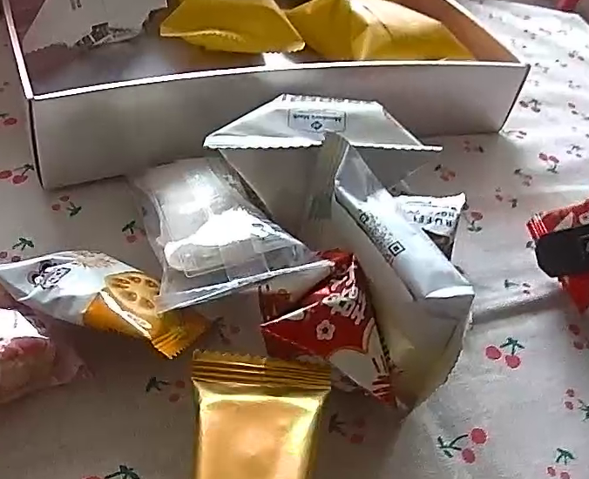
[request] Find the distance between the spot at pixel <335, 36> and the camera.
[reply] 34.4cm
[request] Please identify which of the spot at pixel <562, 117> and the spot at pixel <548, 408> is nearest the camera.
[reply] the spot at pixel <548, 408>
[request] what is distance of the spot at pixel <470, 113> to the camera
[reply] 33.7cm
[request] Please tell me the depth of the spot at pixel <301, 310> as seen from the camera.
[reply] 19.4cm
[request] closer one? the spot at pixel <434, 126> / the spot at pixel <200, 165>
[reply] the spot at pixel <200, 165>
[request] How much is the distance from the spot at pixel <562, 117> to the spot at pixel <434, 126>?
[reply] 12.1cm
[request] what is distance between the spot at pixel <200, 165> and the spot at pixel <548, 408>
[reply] 16.0cm
